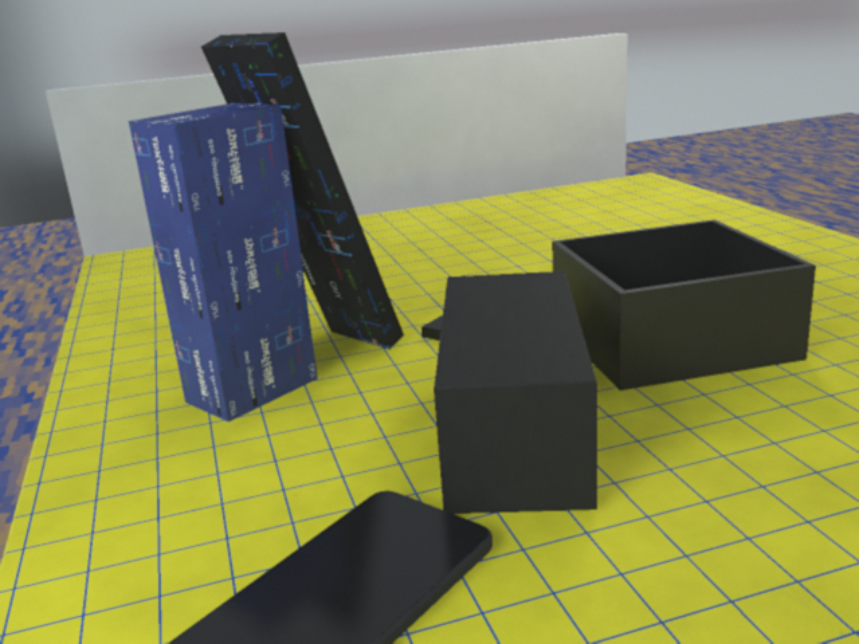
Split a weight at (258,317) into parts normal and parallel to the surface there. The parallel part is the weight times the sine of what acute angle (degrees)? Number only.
90
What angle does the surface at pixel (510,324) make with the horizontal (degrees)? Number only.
0
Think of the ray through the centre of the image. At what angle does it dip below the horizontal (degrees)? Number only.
21
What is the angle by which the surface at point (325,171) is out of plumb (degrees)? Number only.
1
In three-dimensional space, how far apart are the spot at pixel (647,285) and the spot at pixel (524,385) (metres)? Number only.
0.29
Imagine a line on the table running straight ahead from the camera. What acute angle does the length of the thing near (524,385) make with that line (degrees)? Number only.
5
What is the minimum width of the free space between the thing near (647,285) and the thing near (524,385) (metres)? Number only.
0.02
